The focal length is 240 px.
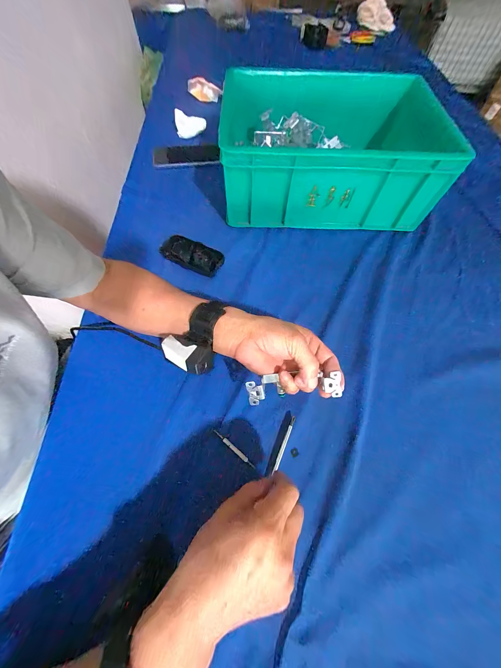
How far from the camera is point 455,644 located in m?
0.243

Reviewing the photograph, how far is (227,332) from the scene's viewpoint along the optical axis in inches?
11.66

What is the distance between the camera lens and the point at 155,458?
13.76 inches

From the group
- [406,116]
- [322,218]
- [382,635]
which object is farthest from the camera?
[406,116]

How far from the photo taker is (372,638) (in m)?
0.244

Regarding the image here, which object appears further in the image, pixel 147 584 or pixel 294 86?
pixel 294 86

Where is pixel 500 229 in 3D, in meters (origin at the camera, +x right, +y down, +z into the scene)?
(0.530, -0.223, 0.513)

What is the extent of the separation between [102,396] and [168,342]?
19.1 centimetres

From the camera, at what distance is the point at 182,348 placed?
0.286m

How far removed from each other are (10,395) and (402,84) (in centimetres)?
83.6

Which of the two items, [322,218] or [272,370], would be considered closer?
[272,370]

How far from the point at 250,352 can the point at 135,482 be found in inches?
9.51

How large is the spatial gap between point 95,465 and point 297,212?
1.775ft

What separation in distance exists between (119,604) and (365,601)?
253 mm

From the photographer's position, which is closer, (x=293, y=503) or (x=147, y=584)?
(x=293, y=503)

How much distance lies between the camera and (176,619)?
175 mm

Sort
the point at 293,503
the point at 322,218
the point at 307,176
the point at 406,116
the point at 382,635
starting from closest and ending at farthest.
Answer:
the point at 293,503 → the point at 382,635 → the point at 307,176 → the point at 322,218 → the point at 406,116

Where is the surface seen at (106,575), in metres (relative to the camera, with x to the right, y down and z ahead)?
(-0.152, 0.256, 0.256)

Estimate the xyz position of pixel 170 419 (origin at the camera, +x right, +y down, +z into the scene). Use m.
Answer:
(-0.122, 0.131, 0.370)

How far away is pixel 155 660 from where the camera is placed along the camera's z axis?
0.167 m

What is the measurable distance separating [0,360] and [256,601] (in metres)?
0.300

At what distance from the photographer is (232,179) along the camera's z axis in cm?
41.5

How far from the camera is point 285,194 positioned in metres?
0.436
